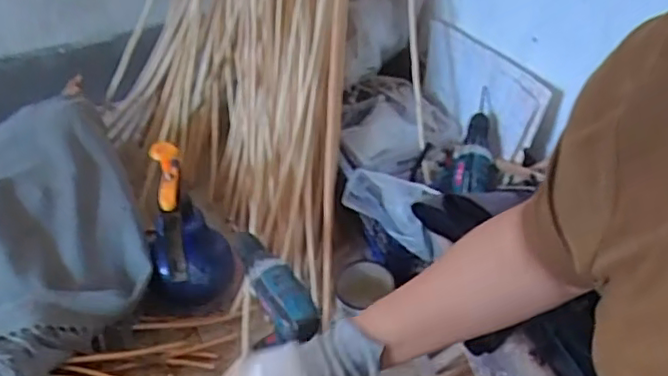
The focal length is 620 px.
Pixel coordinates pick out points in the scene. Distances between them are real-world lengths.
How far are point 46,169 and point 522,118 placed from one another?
29.15 inches

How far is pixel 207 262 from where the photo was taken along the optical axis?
935mm

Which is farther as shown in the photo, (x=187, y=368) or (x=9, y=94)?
(x=9, y=94)

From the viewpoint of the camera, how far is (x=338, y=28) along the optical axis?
3.370ft

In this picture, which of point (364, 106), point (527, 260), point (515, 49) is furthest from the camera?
point (364, 106)

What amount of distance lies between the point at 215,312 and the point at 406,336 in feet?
1.754

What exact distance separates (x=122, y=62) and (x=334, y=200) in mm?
549

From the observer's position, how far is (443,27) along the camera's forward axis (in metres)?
1.086

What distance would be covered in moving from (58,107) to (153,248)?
0.960ft

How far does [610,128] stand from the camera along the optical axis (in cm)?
26.3

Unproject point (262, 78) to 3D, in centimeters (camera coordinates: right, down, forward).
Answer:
(-12.5, -19.2, 108.4)

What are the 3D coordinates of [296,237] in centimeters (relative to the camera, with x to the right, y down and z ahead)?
(-6.3, 8.4, 104.7)

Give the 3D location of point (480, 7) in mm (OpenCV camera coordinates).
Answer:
(237, -293, 1002)

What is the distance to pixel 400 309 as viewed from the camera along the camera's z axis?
1.743 ft

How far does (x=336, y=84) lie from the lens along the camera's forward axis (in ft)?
3.389

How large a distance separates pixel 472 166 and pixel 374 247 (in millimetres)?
222

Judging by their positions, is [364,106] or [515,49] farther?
[364,106]

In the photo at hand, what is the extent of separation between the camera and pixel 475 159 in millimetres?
960

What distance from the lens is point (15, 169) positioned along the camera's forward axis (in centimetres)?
95.3

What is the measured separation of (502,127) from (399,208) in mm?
226

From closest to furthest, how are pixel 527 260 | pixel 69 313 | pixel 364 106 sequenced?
1. pixel 527 260
2. pixel 69 313
3. pixel 364 106

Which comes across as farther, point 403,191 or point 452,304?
point 403,191

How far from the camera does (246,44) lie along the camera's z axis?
1100 millimetres
